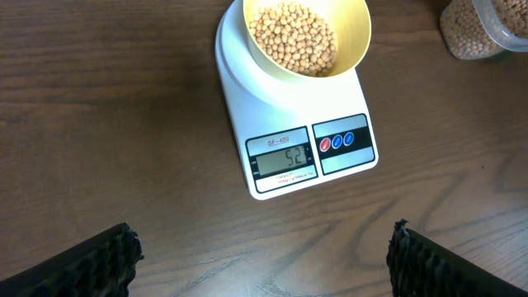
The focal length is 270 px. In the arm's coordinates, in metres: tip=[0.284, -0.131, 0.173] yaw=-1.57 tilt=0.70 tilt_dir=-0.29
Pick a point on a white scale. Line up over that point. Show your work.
White scale: at (301, 122)
Going straight down, the gripper lands at: (222, 220)
Offset right in the image ≈ 0.074 m
Offset up in the image ≈ 0.099 m
Image right, in the arm's axes = (cos(yaw), sin(yaw)) = (cos(-1.57), sin(-1.57)) = (0.001, -1.000)
Image up, in the arm's axes = (-sin(yaw), cos(yaw)) = (1.000, 0.001)
Move = offset right * image right + offset up * image up = 0.074 * (0.001, -1.000) + 0.099 * (1.000, 0.001) = (0.099, -0.074) m
Goal = tip + move = (0.284, -0.131) + (0.099, -0.074) = (0.383, -0.205) m
Length of the move = sqrt(0.099^2 + (-0.074)^2) = 0.124 m
Lined up before the move (within 0.02 m)? 0.124 >= 0.02, so no
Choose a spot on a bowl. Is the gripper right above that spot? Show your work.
Bowl: at (355, 45)
Going straight down, the gripper lands at: (222, 220)
Offset right in the image ≈ 0.112 m
Offset up in the image ≈ 0.163 m
Image right, in the arm's axes = (cos(yaw), sin(yaw)) = (cos(-1.57), sin(-1.57)) = (0.001, -1.000)
Image up, in the arm's axes = (-sin(yaw), cos(yaw)) = (1.000, 0.001)
Move = offset right * image right + offset up * image up = 0.112 * (0.001, -1.000) + 0.163 * (1.000, 0.001) = (0.163, -0.112) m
Goal = tip + move = (0.284, -0.131) + (0.163, -0.112) = (0.447, -0.243) m
Length of the move = sqrt(0.163^2 + (-0.112)^2) = 0.198 m
Lined up (within 0.02 m)? 0.198 >= 0.02, so no
